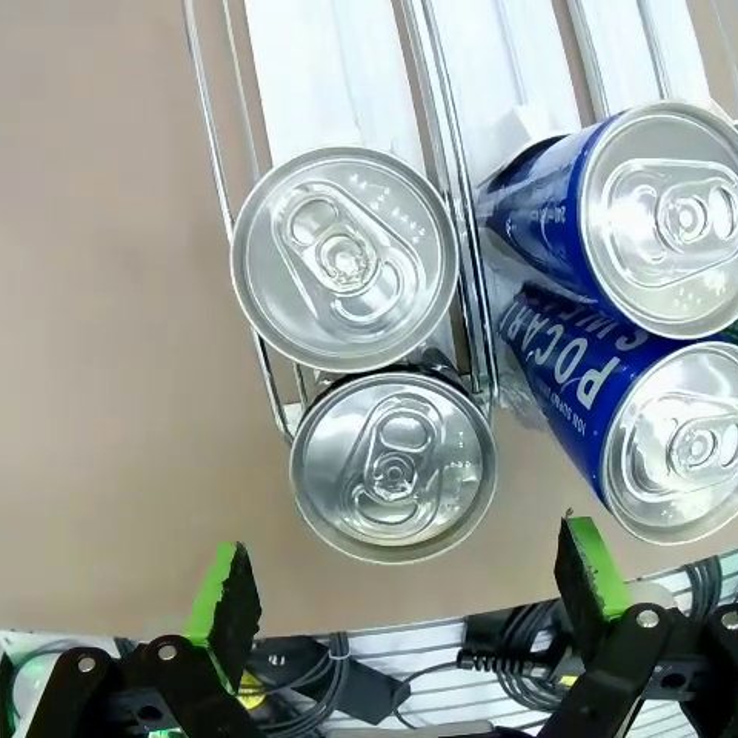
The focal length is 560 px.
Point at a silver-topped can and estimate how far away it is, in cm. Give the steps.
Pixel: (392, 460)
Endpoints: (291, 467), (495, 467)
Size in the image = 495 - 291 = 204 px
True size ~ 5.1 cm
Depth = focal length * true size / size in the image = 560 * 5.1 / 204 = 14.0 cm
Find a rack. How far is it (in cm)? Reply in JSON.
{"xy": [423, 49], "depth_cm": 21.3}
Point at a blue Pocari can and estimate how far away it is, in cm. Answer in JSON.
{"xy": [638, 214], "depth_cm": 10.0}
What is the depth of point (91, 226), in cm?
24.2
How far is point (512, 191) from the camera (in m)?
0.162
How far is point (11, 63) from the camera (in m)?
0.219
